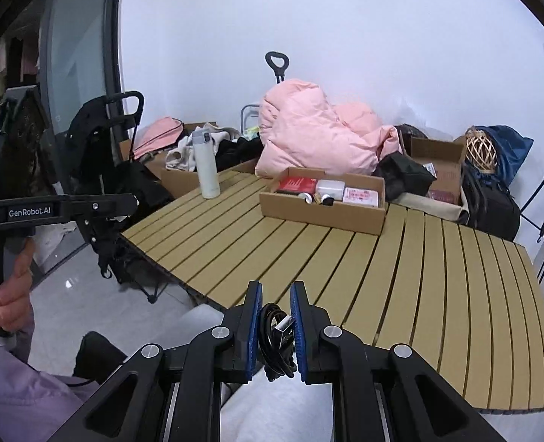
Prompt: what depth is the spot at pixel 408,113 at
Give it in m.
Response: 0.881m

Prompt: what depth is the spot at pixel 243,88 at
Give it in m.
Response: 1.277m

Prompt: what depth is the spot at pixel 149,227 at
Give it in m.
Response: 0.616m

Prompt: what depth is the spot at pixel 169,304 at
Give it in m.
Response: 0.954m

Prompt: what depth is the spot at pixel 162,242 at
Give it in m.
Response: 0.546m

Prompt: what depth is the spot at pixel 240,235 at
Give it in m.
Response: 0.549m

